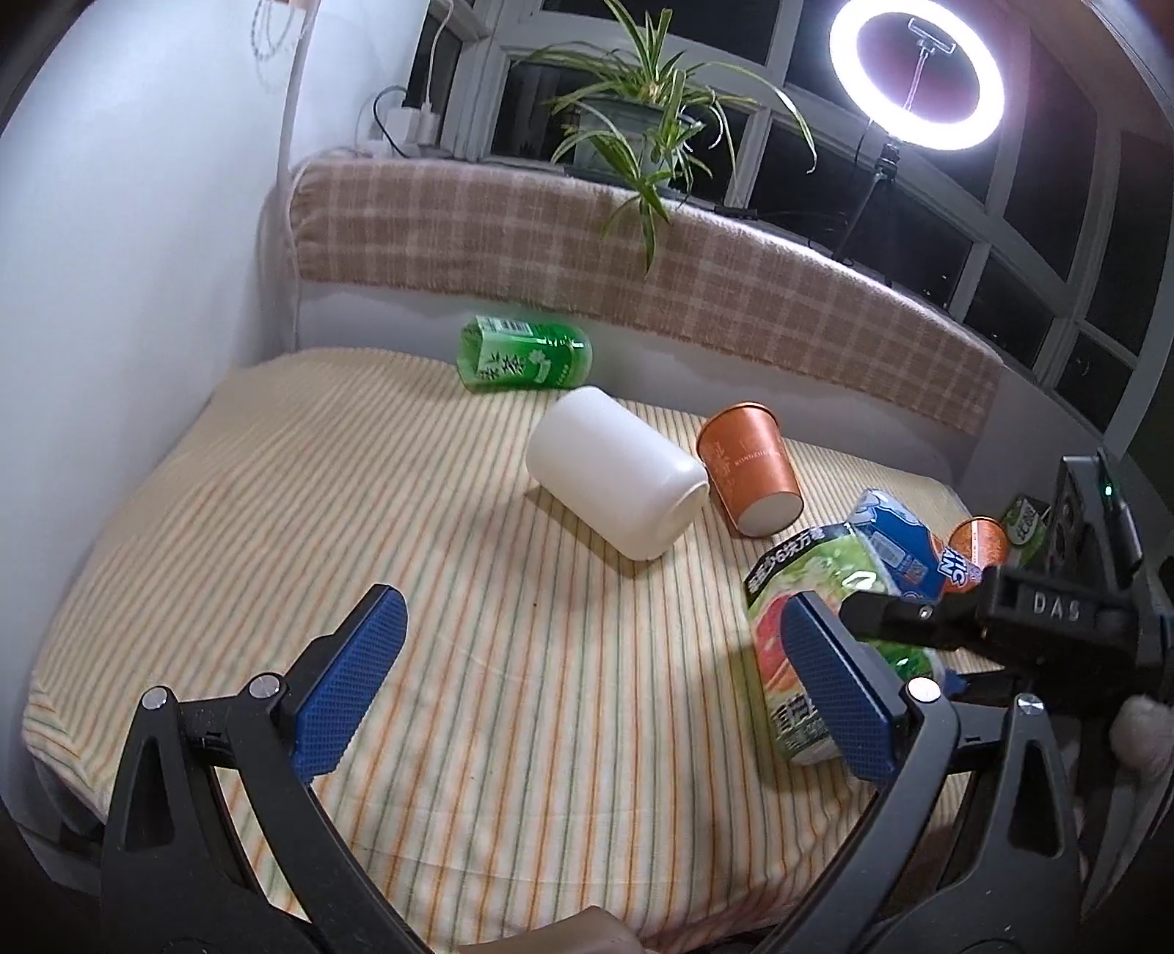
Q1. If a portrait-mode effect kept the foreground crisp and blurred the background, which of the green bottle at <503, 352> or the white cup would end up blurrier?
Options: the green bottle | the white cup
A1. the green bottle

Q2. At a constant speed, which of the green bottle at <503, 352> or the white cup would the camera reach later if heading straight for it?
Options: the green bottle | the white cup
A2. the green bottle

